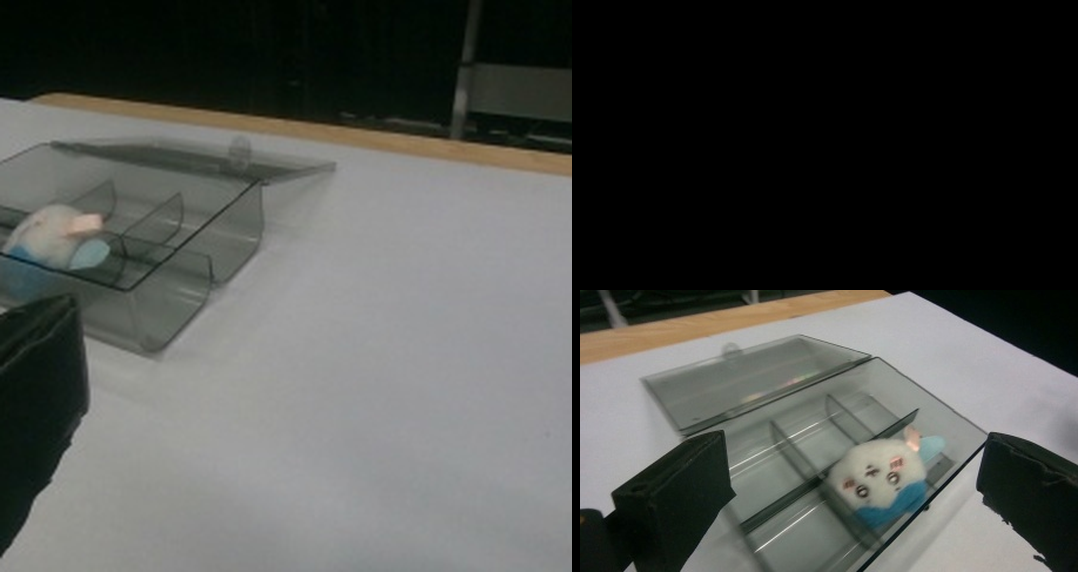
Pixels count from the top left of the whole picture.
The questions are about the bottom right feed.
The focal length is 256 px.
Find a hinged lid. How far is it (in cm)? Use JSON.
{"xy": [751, 378], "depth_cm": 26.3}
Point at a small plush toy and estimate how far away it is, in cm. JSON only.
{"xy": [882, 479], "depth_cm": 15.9}
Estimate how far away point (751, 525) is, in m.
0.153
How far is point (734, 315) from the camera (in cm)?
38.7
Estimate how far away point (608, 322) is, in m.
1.404
